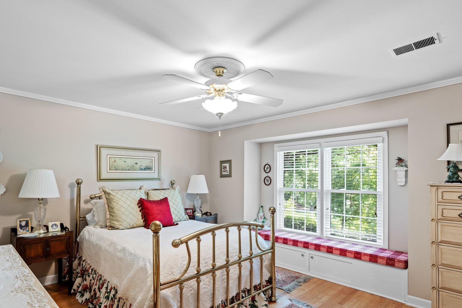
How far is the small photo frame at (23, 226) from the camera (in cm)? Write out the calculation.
Edge pixels: (23, 218), (23, 234)
Physical size ≈ 18.0 cm
Size in pixels = 234 − 218 = 16 px
Focal length ≈ 250 px
Distance = focal length × physical size / size in pixels = 250 × 18.0 / 16 = 281.2 cm
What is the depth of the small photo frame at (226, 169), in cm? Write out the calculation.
Edge pixels: (225, 160), (225, 177)
Physical size ≈ 33.7 cm
Size in pixels = 177 − 160 = 17 px
Distance = focal length × physical size / size in pixels = 250 × 33.7 / 17 = 495.6 cm
